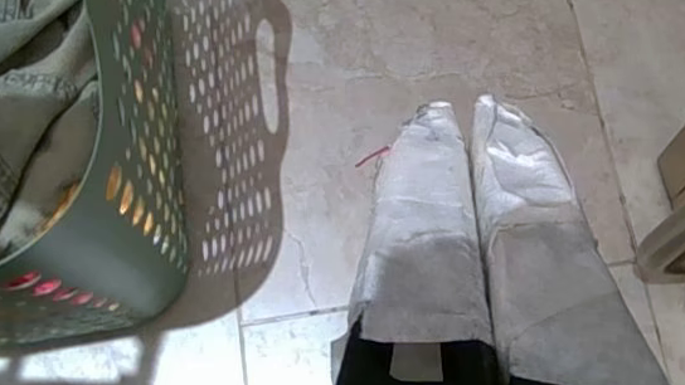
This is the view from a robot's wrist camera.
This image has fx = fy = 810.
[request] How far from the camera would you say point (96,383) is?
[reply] About 0.653 m.
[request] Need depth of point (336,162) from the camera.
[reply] Somewhere near 0.700 m.
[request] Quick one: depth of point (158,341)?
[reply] Estimated at 0.661 m.
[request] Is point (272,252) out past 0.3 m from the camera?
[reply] yes
